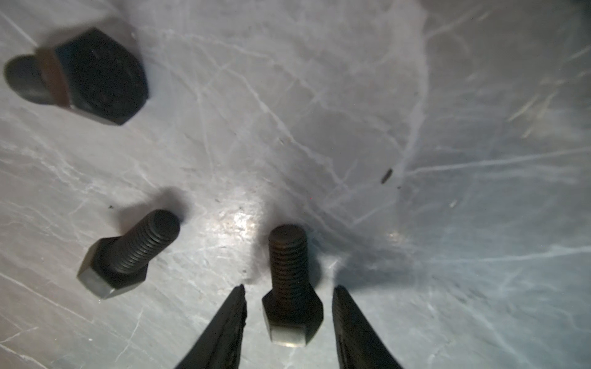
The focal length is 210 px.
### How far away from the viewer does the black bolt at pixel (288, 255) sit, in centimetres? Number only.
7.9

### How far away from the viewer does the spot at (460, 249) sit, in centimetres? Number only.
8.2

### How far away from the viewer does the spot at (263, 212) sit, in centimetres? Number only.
9.0

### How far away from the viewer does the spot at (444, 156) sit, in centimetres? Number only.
7.1

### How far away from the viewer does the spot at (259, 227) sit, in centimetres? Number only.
9.3

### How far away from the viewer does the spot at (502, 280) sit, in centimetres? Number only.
8.4

